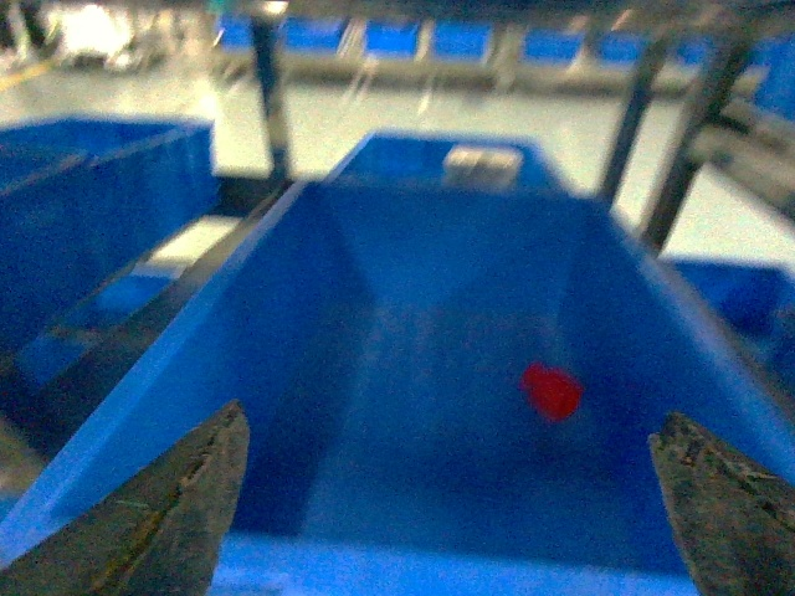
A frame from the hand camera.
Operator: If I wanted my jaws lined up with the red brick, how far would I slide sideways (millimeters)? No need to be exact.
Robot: 131 millimetres to the right, roughly.
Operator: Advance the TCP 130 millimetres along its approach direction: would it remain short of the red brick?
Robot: Yep.
